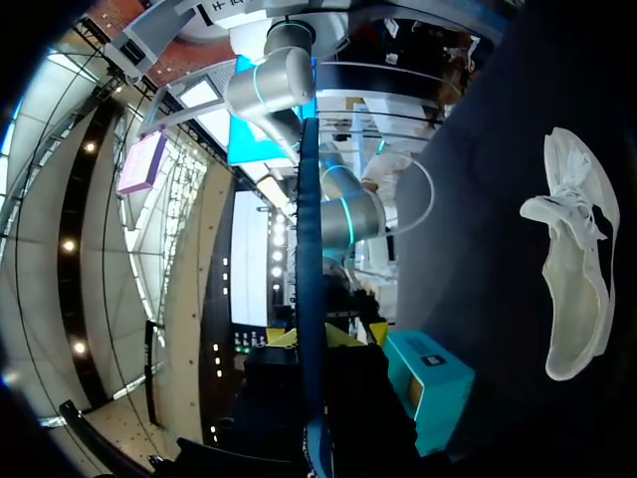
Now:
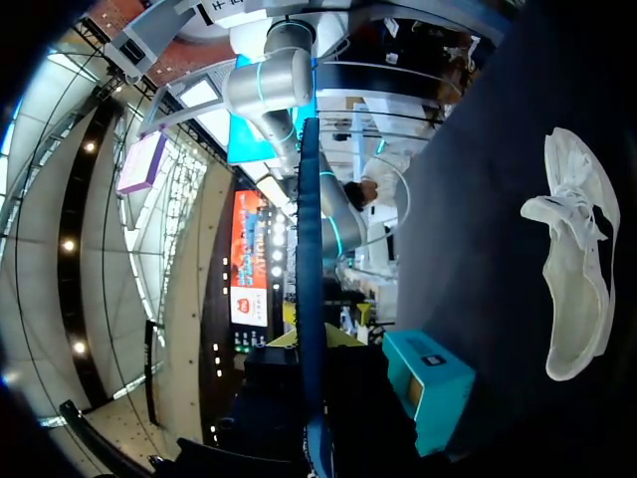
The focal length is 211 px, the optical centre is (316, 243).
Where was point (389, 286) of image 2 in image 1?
[389, 286]
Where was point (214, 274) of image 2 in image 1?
[214, 274]
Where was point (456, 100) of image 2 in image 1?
[455, 100]
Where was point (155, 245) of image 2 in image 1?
[155, 245]
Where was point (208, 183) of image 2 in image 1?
[208, 184]
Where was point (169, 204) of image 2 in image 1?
[169, 204]
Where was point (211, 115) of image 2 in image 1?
[211, 115]
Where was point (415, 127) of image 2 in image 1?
[415, 128]
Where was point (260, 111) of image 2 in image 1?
[262, 112]
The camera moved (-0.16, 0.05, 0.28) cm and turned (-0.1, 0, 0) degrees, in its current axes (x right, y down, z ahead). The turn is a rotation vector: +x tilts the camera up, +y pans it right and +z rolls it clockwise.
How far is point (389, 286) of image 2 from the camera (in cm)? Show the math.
Match in image 1: (389, 286)
Lens distortion: small
Corrected for the turn = (389, 286) rotated by (0.1, 0, 0) degrees = (389, 286)
Parallax in x = 389 - 389 = 0 px, too small to triangulate
Estimated depth ≈ 247.8 cm
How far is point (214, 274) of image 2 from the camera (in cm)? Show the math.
Match in image 1: (214, 274)
Lens distortion: too large to triangulate
Estimated depth ≈ 572.2 cm
